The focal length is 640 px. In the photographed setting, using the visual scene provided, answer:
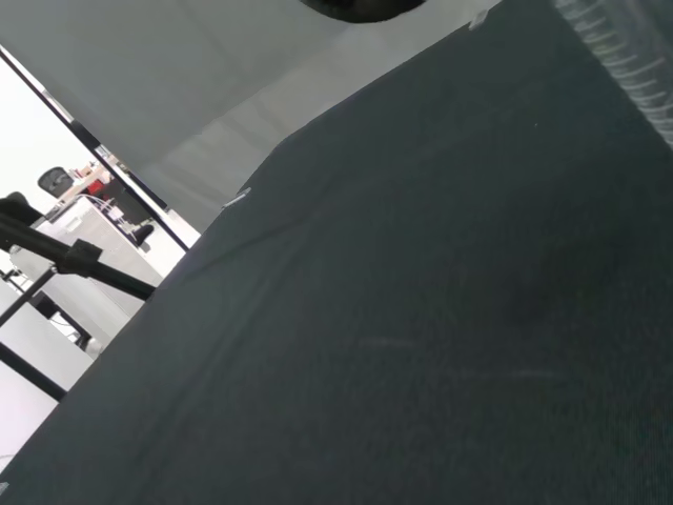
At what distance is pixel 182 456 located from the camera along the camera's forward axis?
0.347 m

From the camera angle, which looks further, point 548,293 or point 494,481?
point 548,293

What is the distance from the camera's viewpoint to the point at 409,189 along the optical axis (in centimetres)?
44.0

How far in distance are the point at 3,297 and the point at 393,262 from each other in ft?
10.823

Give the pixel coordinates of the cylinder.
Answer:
[631, 63]

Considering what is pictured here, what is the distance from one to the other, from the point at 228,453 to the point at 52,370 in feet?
10.114

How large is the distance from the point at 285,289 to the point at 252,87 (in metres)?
1.582

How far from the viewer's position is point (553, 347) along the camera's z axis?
0.228m

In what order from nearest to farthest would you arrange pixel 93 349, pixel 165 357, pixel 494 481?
pixel 494 481
pixel 165 357
pixel 93 349

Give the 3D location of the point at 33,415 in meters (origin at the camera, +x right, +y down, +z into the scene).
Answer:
(-1.303, 0.689, 2.761)

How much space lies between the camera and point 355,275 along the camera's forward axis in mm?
386

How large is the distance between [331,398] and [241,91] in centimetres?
176.5

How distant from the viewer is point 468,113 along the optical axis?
0.487 m

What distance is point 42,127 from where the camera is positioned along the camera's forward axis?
279.38 inches

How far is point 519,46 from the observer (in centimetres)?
53.5

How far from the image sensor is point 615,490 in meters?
0.170

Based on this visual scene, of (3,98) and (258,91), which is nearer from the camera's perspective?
(258,91)

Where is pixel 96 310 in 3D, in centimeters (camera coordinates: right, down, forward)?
(-106.6, 25.2, 283.4)
